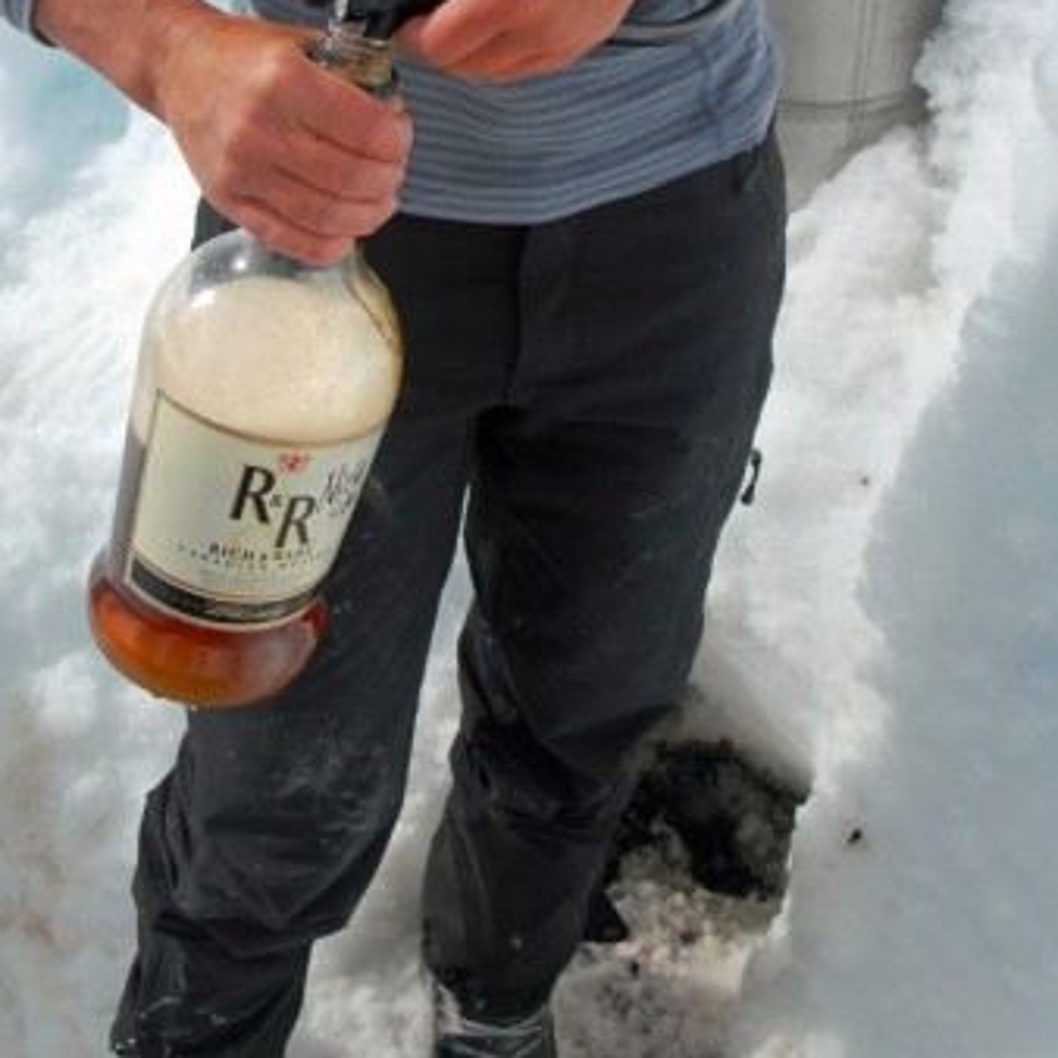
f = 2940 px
### Could you tell me whether the bottle label at (239, 521) would fit into a gap 30 centimeters wide?
yes

### The dark gray trousers at (555, 630) from the bottle label at (239, 521), distance?
about 45 centimeters

### quick check: the dark gray trousers at (555, 630) or the bottle label at (239, 521) closer to cam?
the bottle label

